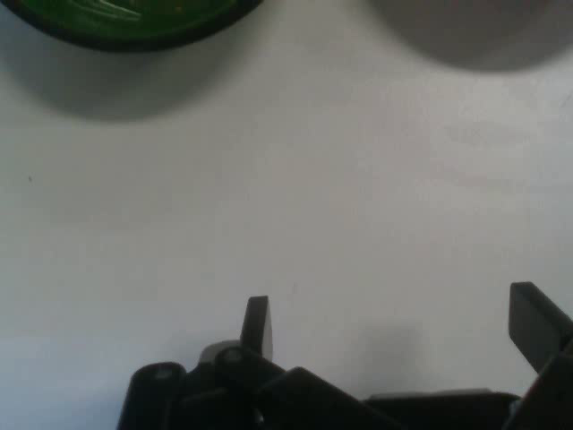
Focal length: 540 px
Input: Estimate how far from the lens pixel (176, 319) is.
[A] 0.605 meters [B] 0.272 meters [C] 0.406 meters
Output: B
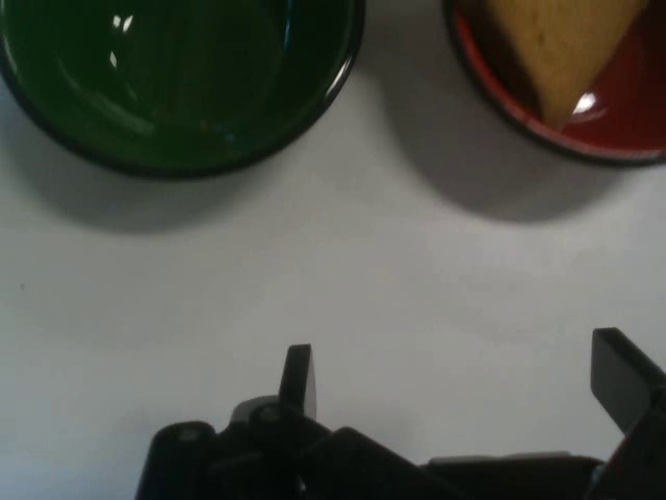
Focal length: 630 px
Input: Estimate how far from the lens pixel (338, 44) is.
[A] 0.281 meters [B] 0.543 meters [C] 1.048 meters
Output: A
